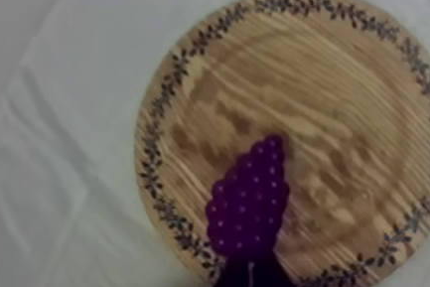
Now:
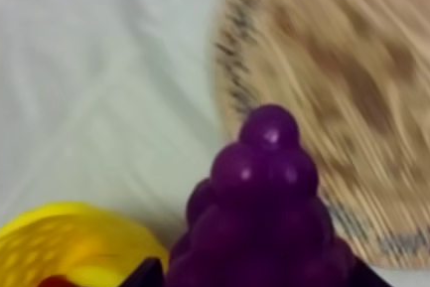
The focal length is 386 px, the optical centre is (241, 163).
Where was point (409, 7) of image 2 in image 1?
[275, 93]
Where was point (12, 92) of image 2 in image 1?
[9, 235]
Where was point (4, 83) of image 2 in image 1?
[1, 229]
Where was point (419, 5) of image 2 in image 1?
[283, 88]
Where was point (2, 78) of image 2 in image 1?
out of view
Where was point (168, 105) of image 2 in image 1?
[120, 225]
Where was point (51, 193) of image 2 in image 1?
out of view
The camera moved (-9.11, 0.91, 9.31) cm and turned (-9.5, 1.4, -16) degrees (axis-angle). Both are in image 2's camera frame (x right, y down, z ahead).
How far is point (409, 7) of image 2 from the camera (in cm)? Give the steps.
Same point in image 1: (275, 93)
Lens distortion: too large to triangulate
Estimated depth ≈ 28.9 cm
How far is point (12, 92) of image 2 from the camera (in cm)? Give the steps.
Same point in image 1: (9, 235)
Lens distortion: too large to triangulate
Estimated depth ≈ 37.5 cm
